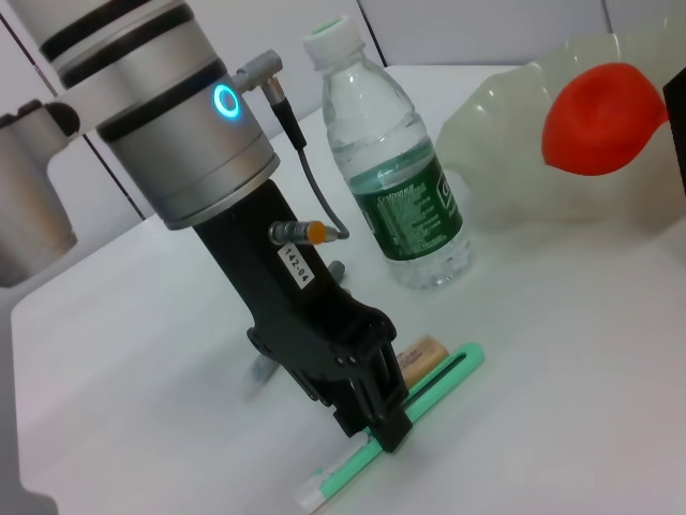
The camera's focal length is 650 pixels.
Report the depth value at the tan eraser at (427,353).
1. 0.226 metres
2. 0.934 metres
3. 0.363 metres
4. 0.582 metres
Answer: 3.
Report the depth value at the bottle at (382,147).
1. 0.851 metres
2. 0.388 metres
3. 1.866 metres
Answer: 2.
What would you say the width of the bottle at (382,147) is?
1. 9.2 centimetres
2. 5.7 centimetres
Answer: 2.
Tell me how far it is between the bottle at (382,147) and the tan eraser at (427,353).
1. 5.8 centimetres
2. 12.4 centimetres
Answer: 2.
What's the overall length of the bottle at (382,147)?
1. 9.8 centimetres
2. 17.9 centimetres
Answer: 2.
